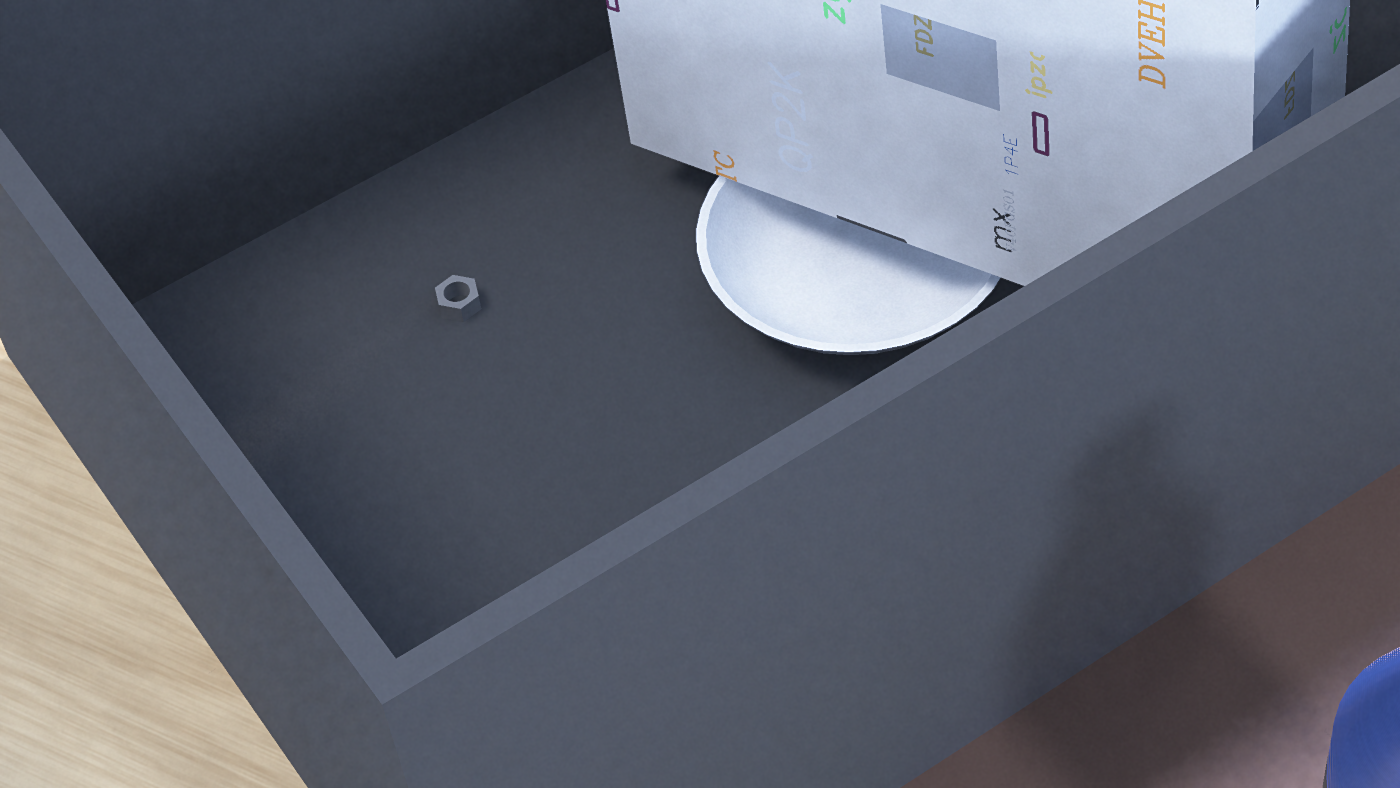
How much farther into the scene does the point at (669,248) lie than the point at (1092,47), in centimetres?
14.8
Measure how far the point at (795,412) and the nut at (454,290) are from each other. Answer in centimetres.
12.0
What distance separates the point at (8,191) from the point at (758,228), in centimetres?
26.8
